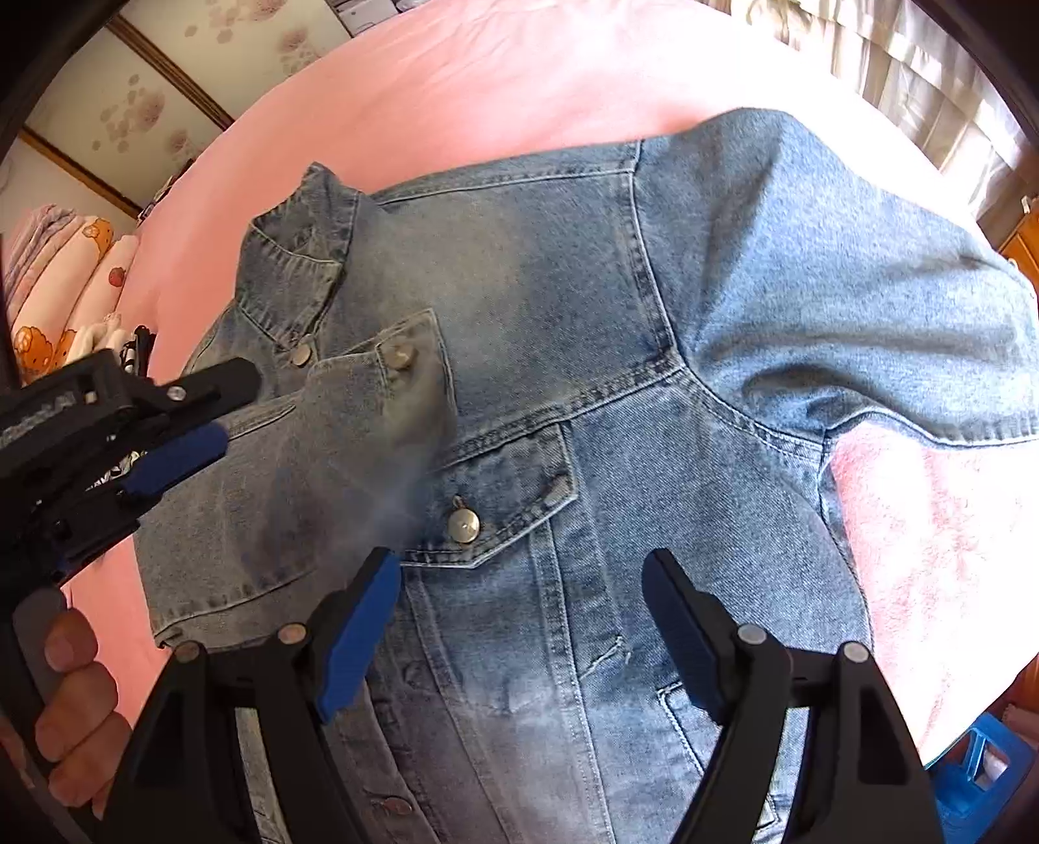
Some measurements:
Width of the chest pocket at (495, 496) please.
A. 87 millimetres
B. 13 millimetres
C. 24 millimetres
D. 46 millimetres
D
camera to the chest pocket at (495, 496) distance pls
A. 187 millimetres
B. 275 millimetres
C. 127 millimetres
A
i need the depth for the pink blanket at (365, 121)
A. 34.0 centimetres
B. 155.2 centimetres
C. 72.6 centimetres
A
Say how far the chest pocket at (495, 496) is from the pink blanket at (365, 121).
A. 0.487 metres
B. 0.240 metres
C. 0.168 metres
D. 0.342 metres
A
